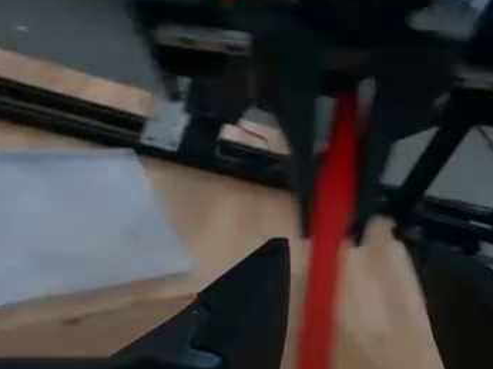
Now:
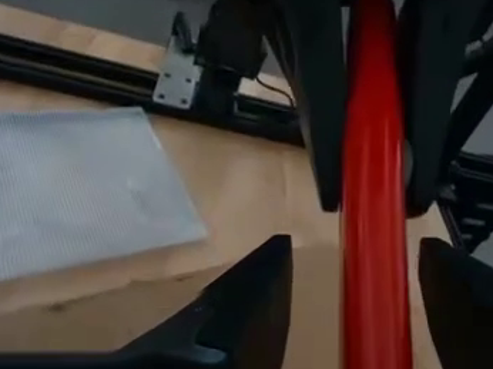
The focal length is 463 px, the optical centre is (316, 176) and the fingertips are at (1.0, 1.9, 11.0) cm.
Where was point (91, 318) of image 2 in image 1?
[86, 336]
